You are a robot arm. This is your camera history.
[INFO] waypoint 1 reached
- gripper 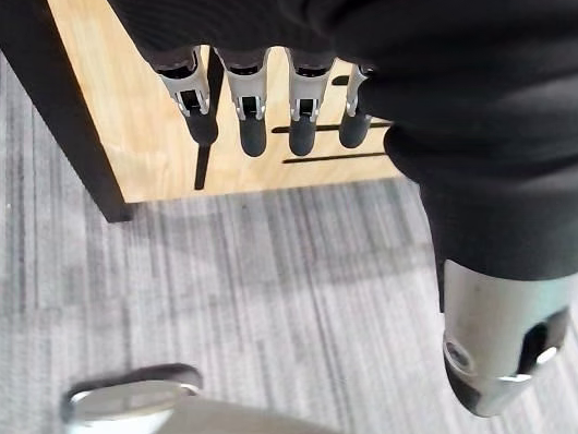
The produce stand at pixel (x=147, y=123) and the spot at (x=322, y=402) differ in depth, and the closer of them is the produce stand at pixel (x=147, y=123).
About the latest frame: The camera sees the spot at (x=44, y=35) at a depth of 25 cm.
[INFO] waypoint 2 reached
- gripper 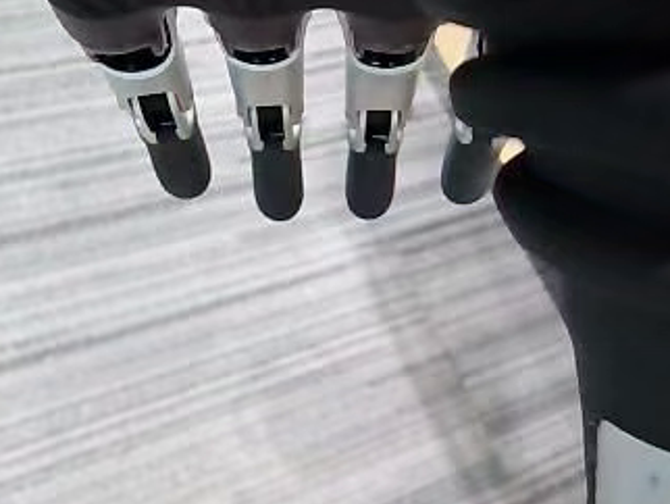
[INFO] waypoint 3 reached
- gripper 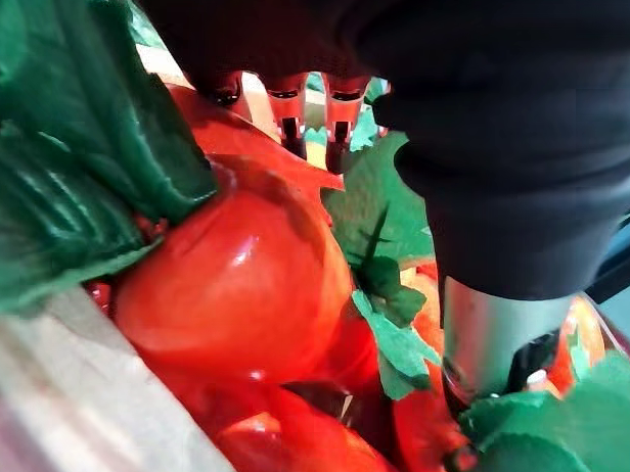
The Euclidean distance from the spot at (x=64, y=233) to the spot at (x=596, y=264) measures 12 cm.
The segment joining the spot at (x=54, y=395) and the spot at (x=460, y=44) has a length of 11 cm.
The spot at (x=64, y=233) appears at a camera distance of 7 cm.
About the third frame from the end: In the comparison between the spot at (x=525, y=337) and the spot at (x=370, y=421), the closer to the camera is the spot at (x=525, y=337).
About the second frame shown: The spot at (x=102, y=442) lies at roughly 56 cm from the camera.
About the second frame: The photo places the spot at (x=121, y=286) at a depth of 64 cm.
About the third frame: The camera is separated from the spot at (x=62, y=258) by 7 cm.
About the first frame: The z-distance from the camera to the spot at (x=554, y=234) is 6 cm.
